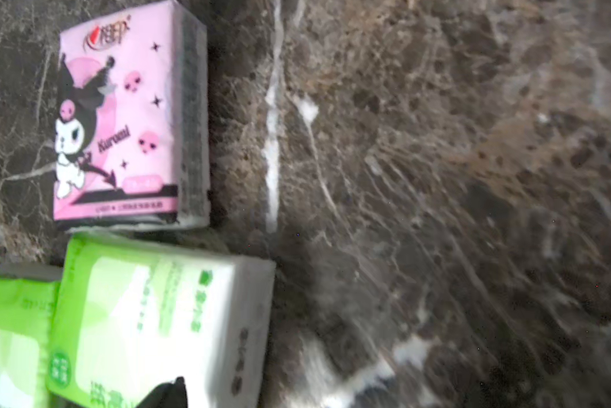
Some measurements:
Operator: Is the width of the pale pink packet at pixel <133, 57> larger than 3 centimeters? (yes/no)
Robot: yes
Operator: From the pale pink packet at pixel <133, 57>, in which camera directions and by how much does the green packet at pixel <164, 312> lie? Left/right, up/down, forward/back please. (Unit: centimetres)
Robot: right 1.7 centimeters, down 7.5 centimeters, back 1.8 centimeters
